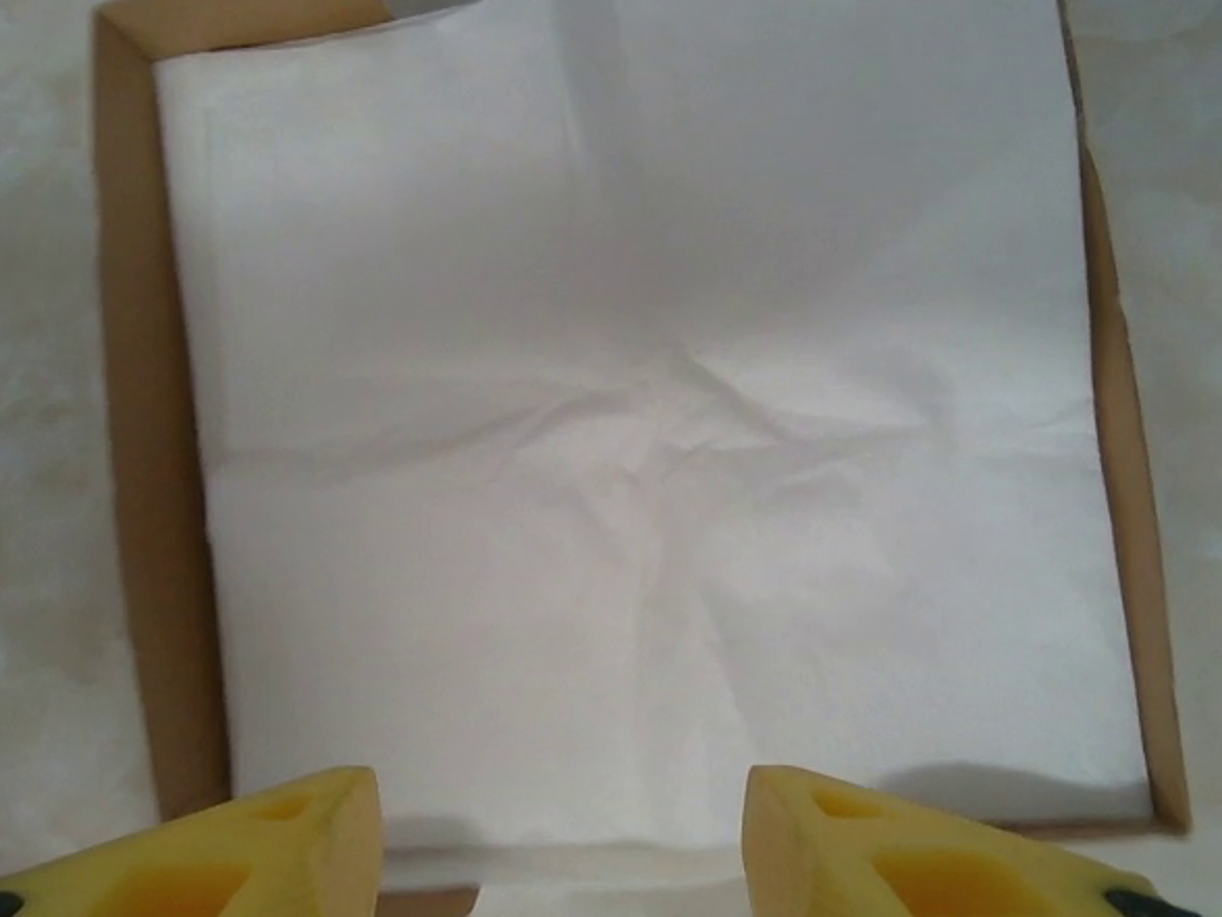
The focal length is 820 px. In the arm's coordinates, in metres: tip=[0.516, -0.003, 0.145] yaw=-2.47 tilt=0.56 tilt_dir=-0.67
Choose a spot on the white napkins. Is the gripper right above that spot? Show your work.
White napkins: pixel (641, 406)
Spot straight below the gripper: (615, 693)
Offset right in the picture ~ 0.006 m
Offset up in the picture ~ 0.063 m
Picture right, in the arm's axes = (cos(yaw), sin(yaw)) = (cos(-2.47), sin(-2.47)) = (-0.783, -0.622)
Picture up, in the arm's axes = (-sin(yaw), cos(yaw)) = (0.622, -0.783)
Move = offset right * picture right + offset up * picture up = 0.006 * (-0.783, -0.622) + 0.063 * (0.622, -0.783) = (0.034, -0.053) m
New position = tip + move = (0.516, -0.003) + (0.034, -0.053) = (0.550, -0.056) m
Distance to move = sqrt(0.034**2 + (-0.053)**2) = 0.063 m
Lined up (within 0.02 m)? 0.063 >= 0.02, so no
